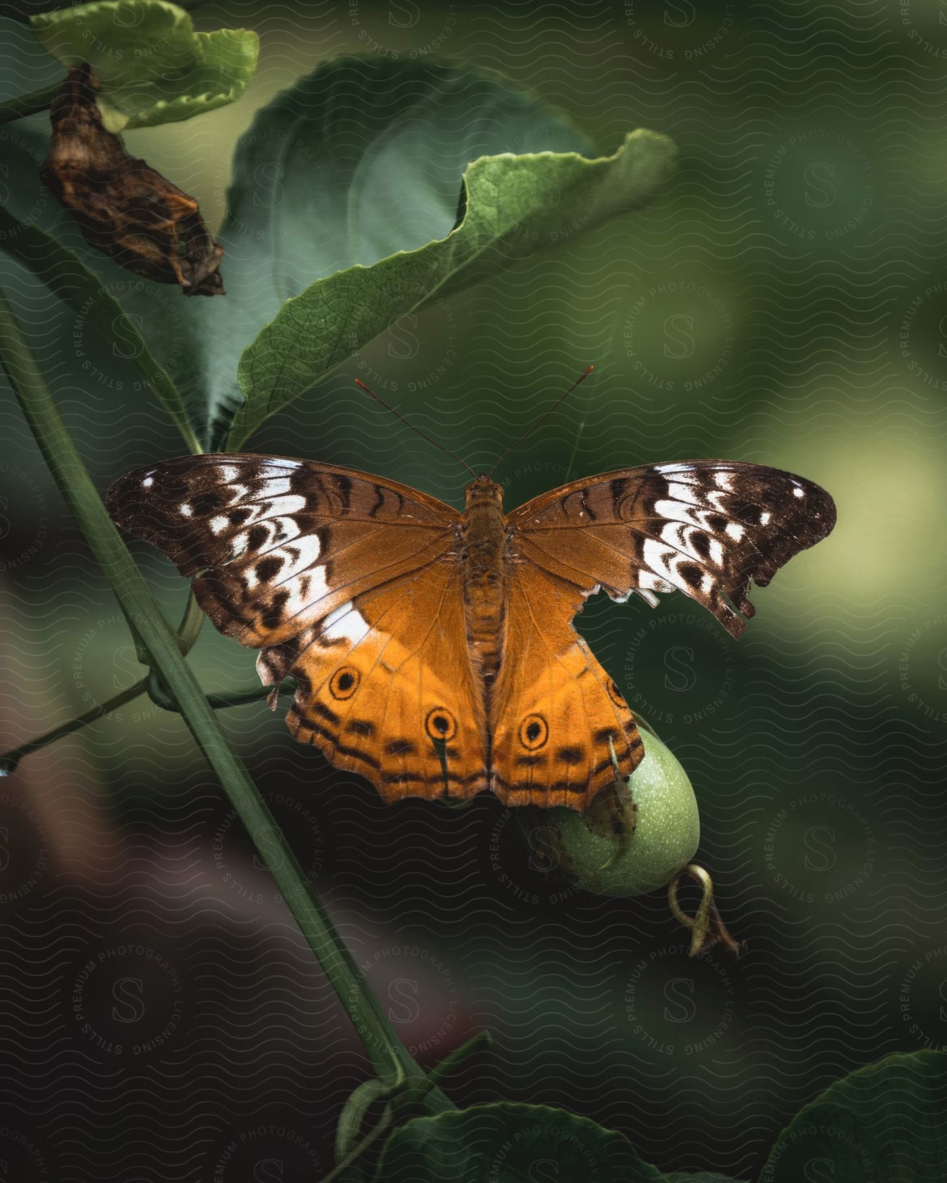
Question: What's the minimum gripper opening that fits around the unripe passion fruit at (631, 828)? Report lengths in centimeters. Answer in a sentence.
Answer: The span of the unripe passion fruit at (631, 828) from edge to edge is 1.5 centimeters.

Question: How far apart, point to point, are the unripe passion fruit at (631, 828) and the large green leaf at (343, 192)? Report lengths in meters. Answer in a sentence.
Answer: The unripe passion fruit at (631, 828) and the large green leaf at (343, 192) sit about 0.077 meters from each other.

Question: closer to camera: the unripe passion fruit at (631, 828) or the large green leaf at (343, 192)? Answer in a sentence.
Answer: Of the unripe passion fruit at (631, 828) and the large green leaf at (343, 192), nearest the camera position is the unripe passion fruit.

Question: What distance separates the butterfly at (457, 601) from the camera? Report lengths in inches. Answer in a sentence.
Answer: Looking through the camera, the butterfly at (457, 601) is about 6.2 inches away.

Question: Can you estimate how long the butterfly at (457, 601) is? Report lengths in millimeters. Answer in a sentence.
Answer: Physically, the butterfly at (457, 601) is about 73 millimeters in length.

